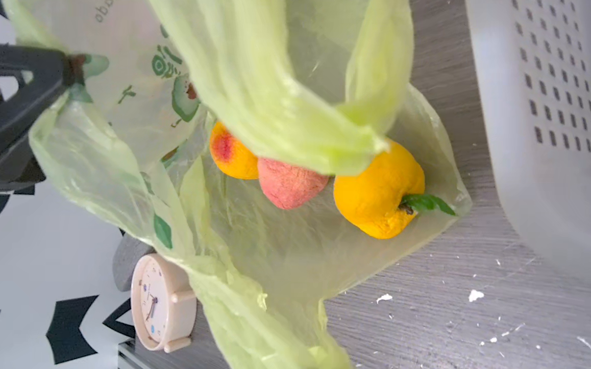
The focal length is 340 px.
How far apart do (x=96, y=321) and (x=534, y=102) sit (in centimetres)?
74.5

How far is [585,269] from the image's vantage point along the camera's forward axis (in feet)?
0.310

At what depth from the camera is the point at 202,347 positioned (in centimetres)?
48.1

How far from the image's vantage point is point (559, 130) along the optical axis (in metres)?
0.133

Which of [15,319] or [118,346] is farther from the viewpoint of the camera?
[118,346]

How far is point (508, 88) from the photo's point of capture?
0.116 m

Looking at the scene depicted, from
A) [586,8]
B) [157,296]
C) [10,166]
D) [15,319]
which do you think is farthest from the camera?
[15,319]

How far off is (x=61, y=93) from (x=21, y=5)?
1.54 inches

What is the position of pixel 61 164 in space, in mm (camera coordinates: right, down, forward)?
(-115, -9, 197)

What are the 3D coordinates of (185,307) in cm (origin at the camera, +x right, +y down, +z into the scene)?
(-13.9, 15.2, 48.0)

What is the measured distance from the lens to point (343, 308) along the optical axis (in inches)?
11.87

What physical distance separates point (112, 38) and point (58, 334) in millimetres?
596

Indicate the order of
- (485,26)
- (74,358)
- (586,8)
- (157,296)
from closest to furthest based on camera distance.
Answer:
1. (485,26)
2. (586,8)
3. (157,296)
4. (74,358)

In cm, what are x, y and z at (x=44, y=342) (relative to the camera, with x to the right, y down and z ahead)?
(-39.4, 24.0, 62.1)

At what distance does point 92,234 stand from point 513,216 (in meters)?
0.708

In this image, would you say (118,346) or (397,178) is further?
(118,346)

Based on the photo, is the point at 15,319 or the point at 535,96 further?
the point at 15,319

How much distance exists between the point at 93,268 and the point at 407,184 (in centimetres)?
64.2

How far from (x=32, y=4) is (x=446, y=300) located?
0.282 meters

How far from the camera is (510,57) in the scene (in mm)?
118

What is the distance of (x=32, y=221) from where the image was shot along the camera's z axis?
2.043 feet

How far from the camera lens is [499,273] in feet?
0.660

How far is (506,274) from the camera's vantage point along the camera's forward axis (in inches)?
7.82
